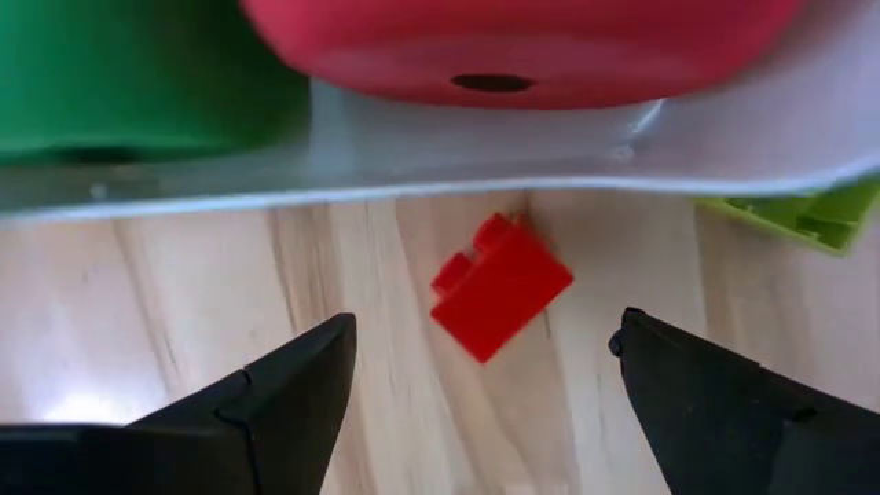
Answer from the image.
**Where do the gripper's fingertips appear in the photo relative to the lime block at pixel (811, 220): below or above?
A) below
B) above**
A

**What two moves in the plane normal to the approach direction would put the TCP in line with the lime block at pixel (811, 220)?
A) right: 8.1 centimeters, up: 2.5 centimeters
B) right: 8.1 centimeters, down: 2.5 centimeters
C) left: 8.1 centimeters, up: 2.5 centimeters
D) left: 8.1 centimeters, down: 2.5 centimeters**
A

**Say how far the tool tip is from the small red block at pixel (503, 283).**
1.2 centimeters

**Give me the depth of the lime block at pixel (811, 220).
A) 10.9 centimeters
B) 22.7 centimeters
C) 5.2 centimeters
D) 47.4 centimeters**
A

